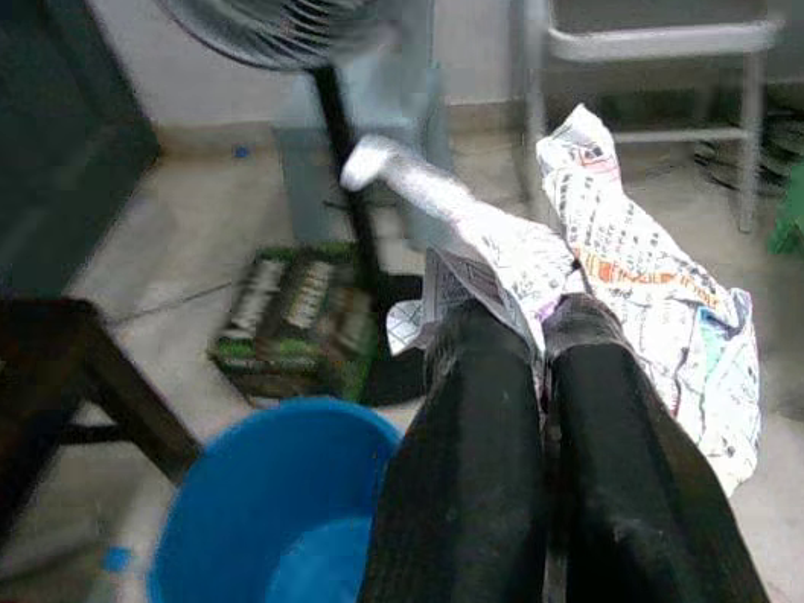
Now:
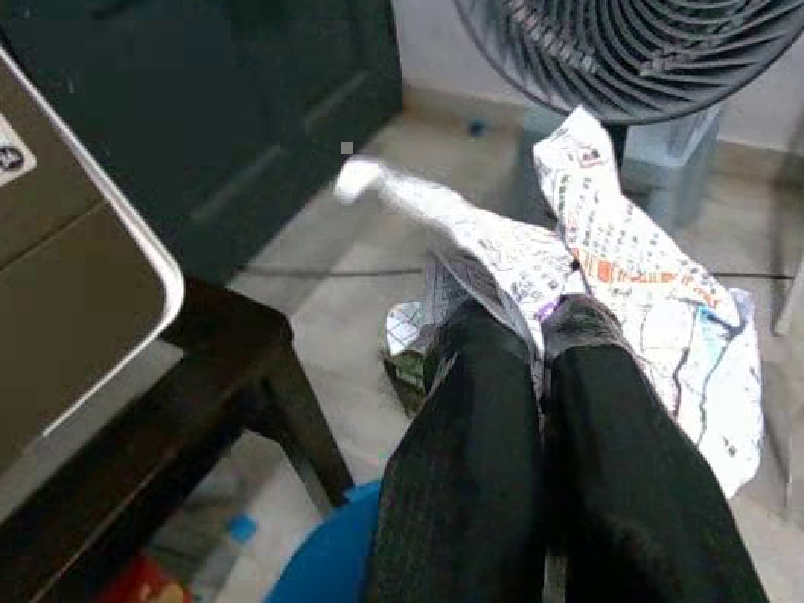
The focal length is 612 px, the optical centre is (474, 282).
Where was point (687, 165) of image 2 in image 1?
[422, 124]
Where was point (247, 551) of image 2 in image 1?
[128, 576]
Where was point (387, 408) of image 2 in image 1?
[228, 407]
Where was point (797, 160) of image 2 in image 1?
[515, 106]
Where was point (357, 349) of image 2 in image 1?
[182, 369]
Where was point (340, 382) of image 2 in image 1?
[176, 402]
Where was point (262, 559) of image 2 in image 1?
hidden
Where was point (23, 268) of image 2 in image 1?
out of view
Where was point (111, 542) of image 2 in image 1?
out of view
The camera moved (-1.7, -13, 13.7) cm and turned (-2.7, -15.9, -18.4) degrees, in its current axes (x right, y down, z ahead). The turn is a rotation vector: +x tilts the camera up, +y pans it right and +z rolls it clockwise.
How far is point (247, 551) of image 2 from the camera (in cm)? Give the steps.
In image 1: (128, 576)
Lens distortion: small
With the camera's turn undone = (128, 576) rotated by (2.7, 15.9, 18.4) degrees = (269, 428)
Disparity in y = 428 − 551 = -123 px
Pixels from centre = 428 − 282 = 146 px
Depth = (focal length × move down − pixels from centre × move ahead) ÷ disparity = (612 × (-13) − 146 × 13.7) ÷ (-123) = (-7956 − 2000.2) ÷ (-123) = -9956.2 ÷ (-123) = 80.9 cm
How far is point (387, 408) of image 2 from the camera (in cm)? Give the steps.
In image 1: (228, 407)
Lens distortion: small
With the camera's turn undone = (228, 407) rotated by (2.7, 15.9, 18.4) degrees = (388, 318)
Disparity in y = 318 − 408 = -90 px
Pixels from centre = 318 − 282 = 36 px
Depth = (focal length × move down − pixels from centre × move ahead) ÷ disparity = (612 × (-13) − 36 × 13.7) ÷ (-90) = (-7956 − 493.2) ÷ (-90) = -8449.2 ÷ (-90) = 93.9 cm
